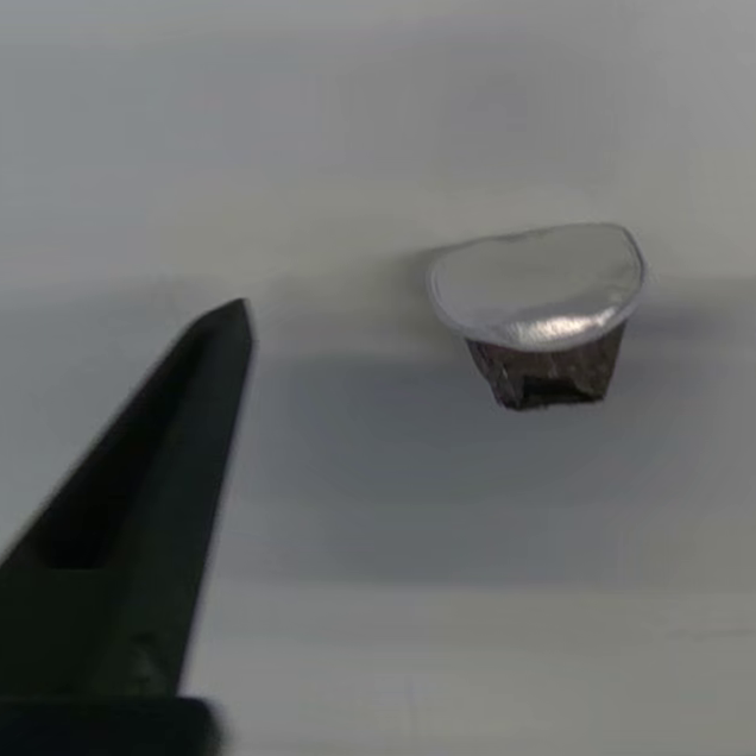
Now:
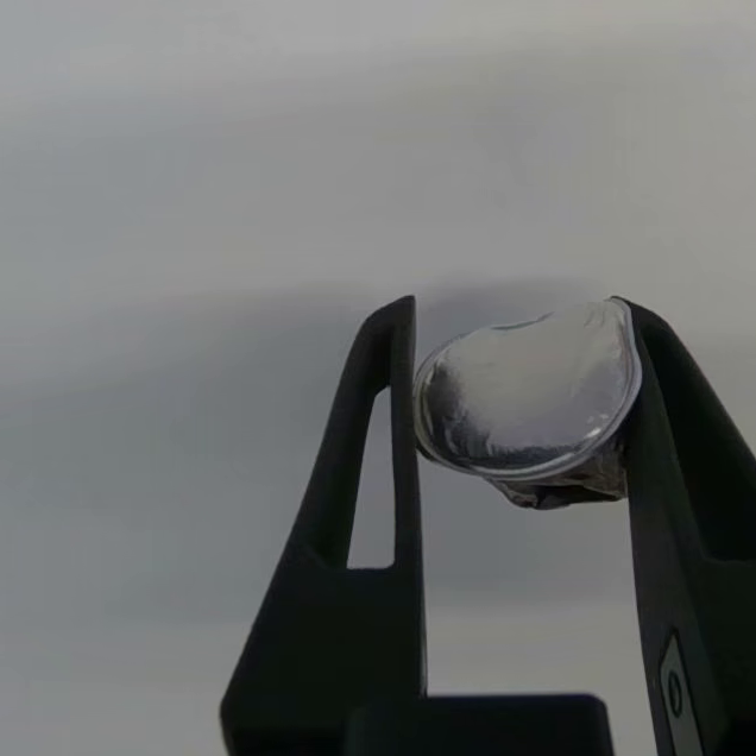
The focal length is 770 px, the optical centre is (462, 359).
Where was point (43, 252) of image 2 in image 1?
out of view
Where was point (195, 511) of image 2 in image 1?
[293, 334]
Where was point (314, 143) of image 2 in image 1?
out of view
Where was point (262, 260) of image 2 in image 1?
[410, 22]
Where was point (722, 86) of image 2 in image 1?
out of view
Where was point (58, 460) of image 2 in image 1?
[137, 259]
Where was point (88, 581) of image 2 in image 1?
hidden
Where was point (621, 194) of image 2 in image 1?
out of view
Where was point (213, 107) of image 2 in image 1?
out of view
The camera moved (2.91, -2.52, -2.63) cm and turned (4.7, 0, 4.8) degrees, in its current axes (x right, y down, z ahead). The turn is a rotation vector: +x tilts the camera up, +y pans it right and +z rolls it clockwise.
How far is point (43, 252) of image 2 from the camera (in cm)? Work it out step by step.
Same point in image 1: out of view, so can't triangulate
Depth ~ 16.3 cm
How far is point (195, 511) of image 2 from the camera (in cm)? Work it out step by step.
Same point in image 1: (293, 334)
Lens distortion: small
With the camera's turn undone = (293, 334) rotated by (-4.7, 0, -4.8) degrees = (294, 411)
Shift in y = 411 - 511 = -100 px
Pixels from centre = 411 - 359 = 52 px
Depth = (focal length * move down - pixels from centre * move ahead) / shift = (770 * (-2.52) - 52 * (-2.63)) / (-100) = (-1940.4 - (-136.76)) / (-100) = -1803.64 / (-100) = 18.0 cm
